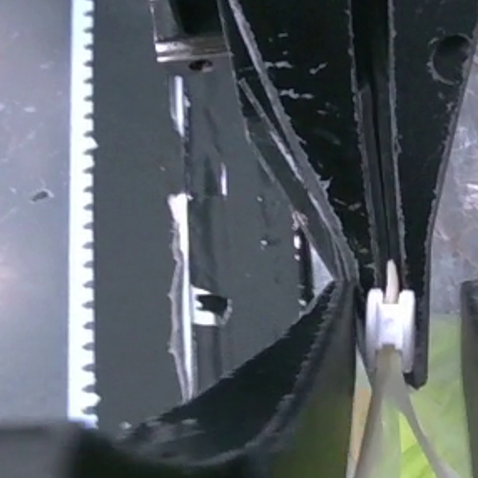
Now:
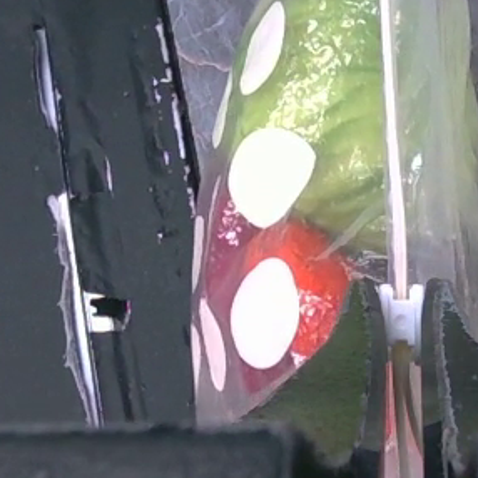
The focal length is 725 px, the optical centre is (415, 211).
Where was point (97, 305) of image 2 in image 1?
[202, 300]
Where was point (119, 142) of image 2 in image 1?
[236, 152]
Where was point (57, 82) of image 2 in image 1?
[187, 90]
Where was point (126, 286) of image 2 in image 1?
[229, 286]
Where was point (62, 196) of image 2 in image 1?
[181, 196]
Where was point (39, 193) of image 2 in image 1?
[162, 191]
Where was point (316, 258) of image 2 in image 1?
hidden
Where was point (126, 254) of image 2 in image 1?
[231, 257]
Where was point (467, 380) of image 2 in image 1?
on the gripper
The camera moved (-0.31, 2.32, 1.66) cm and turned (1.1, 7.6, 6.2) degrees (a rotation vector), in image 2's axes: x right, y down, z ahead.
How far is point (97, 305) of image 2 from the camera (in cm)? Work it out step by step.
In image 1: (202, 300)
Lens distortion: small
Without the rotation = (202, 300) rotated by (-1.1, -7.6, -6.2) degrees = (104, 348)
Disparity in y = 348 − 305 = 43 px
Pixels from centre = 348 − 211 = 137 px
Depth = (focal length × move down − pixels from centre × move ahead) ÷ disparity = (725 × 2.32 − 137 × 1.66) ÷ 43 = (1682 − 227.42) ÷ 43 = 1454.58 ÷ 43 = 33.8 cm
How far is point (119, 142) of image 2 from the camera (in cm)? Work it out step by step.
In image 1: (236, 152)
Lens distortion: small
Without the rotation = (236, 152) rotated by (-1.1, -7.6, -6.2) degrees = (125, 190)
Disparity in y = 190 − 142 = 48 px
Pixels from centre = 190 − 211 = -21 px
Depth = (focal length × move down − pixels from centre × move ahead) ÷ disparity = (725 × 2.32 − (-21) × 1.66) ÷ 48 = (1682 − (-34.86)) ÷ 48 = 1716.86 ÷ 48 = 35.8 cm
